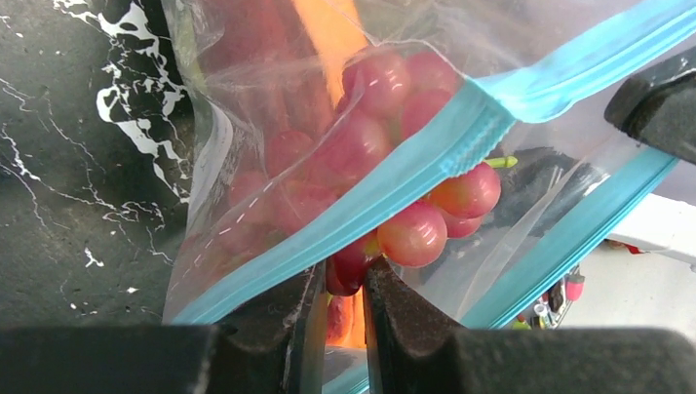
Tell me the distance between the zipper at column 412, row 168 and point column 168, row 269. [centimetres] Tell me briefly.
That's roughly 26.7 cm.
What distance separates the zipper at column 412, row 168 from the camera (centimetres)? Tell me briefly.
8.2 cm or so.
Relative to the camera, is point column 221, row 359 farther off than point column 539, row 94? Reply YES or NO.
NO
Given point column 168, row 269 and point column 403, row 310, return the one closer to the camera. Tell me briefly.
Point column 403, row 310, by the look of it.
